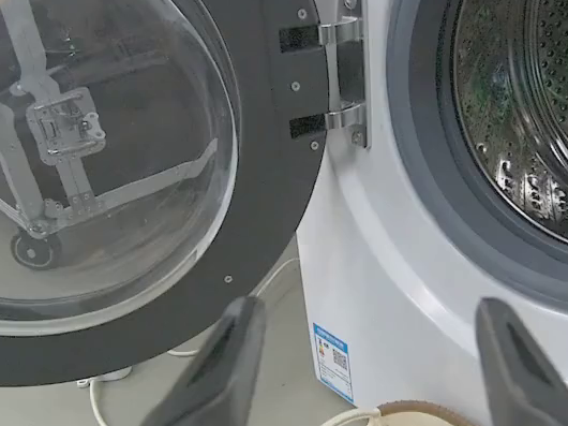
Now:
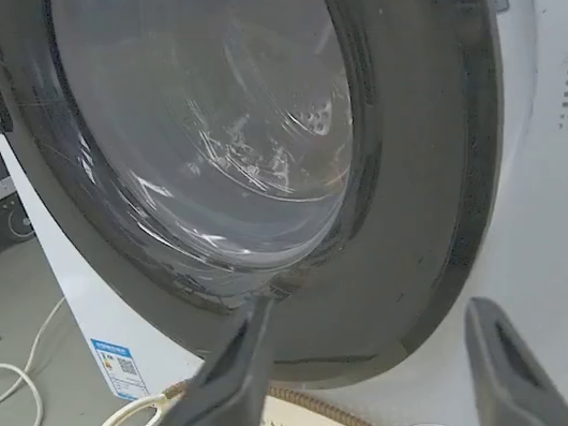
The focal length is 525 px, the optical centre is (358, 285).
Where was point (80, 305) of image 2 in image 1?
[315, 291]
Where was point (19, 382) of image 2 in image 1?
hidden
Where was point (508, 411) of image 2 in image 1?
on the gripper
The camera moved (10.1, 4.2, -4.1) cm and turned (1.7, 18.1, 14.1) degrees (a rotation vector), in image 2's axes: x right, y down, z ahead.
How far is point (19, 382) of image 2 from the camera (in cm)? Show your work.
Match in image 1: hidden, so can't triangulate
Depth by eye ≈ 87.0 cm
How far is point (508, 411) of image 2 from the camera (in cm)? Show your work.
Match in image 1: it moves with the camera, so can't triangulate
Depth by eye ≈ 8.7 cm
